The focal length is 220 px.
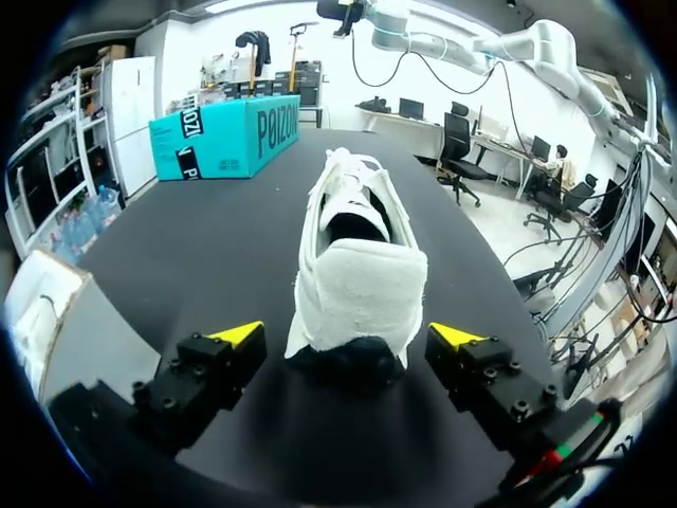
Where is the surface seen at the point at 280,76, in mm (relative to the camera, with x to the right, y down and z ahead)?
(-777, -2130, 2076)

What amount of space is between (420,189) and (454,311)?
30.3 cm

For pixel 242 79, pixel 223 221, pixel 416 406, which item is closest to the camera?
pixel 416 406

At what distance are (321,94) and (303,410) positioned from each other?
118.21 inches

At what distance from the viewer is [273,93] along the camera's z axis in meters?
2.20

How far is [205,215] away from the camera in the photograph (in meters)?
0.29

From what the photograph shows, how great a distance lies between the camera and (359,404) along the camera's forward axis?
0.428 feet

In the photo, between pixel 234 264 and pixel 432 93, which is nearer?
pixel 234 264

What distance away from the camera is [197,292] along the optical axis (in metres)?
0.19

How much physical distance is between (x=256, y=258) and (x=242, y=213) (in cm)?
10.8

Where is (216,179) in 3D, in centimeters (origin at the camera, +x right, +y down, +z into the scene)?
(-26.8, -14.6, 39.9)

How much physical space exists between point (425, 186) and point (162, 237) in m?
0.51

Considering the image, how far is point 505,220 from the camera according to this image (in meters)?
2.05

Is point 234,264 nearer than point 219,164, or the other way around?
point 234,264

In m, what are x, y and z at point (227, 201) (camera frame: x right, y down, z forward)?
(-0.191, -0.078, 0.328)

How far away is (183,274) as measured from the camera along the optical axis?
0.20 metres

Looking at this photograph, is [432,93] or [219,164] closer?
[219,164]

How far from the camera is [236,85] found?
2013 mm

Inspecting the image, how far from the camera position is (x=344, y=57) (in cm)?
213.2

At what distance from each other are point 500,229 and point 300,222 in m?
2.32

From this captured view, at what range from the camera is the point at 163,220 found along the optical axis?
0.902 feet

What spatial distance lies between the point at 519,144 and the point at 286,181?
4.22m

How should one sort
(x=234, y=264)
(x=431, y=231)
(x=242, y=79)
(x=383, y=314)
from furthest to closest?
(x=242, y=79) → (x=431, y=231) → (x=234, y=264) → (x=383, y=314)
